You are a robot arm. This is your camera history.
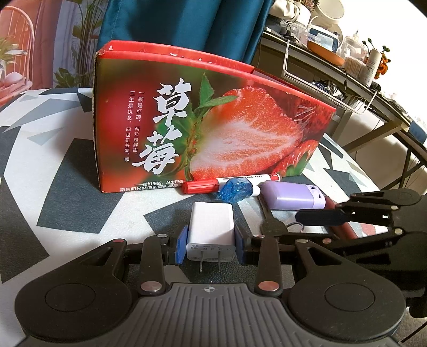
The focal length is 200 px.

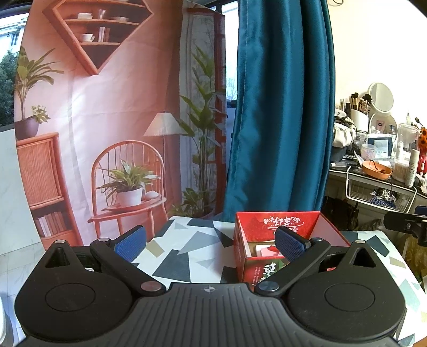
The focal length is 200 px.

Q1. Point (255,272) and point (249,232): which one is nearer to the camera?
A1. point (255,272)

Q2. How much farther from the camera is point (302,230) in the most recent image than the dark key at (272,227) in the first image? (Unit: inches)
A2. 17.2 inches

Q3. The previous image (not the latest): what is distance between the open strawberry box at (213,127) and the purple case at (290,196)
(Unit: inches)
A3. 4.8 inches

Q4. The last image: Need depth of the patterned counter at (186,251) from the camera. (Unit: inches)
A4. 24.7 inches

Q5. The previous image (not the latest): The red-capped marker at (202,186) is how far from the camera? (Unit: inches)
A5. 8.2 inches

